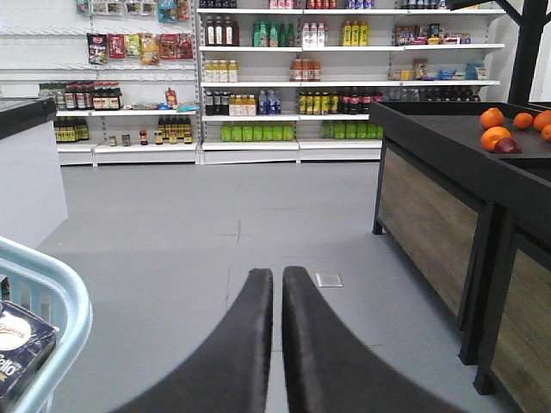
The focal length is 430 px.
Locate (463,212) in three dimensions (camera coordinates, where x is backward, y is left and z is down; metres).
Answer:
(-1.438, -0.642, 0.067)

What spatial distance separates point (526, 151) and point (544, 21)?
3.639ft

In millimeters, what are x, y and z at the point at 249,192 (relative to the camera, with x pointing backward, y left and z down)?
(-3169, 176, 1)

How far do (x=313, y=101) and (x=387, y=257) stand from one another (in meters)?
2.105

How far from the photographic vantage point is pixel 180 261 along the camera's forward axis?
2.149 metres

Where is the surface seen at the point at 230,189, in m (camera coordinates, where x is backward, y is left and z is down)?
(-3.233, 0.323, -0.018)

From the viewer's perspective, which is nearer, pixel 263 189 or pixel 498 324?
pixel 498 324

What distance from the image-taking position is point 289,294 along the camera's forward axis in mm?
99

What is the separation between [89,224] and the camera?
2619 millimetres

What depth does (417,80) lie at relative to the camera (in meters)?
4.003

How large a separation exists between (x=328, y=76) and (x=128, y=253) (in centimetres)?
266.2

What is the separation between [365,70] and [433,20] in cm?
73.0

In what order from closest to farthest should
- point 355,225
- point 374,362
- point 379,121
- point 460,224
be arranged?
point 374,362 → point 460,224 → point 379,121 → point 355,225

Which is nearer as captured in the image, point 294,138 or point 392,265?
point 392,265

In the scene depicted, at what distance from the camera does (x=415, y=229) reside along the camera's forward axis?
1.870 m

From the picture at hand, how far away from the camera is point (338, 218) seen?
270.4 centimetres

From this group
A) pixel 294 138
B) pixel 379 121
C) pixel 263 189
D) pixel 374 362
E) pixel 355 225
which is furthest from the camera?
pixel 294 138

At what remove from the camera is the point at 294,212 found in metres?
2.783

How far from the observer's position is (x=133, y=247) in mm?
2308

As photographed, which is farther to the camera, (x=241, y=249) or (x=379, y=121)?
(x=241, y=249)

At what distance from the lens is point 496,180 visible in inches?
43.41

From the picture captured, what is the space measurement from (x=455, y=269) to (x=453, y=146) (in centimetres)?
47.3

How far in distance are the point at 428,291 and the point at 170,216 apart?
5.296 ft
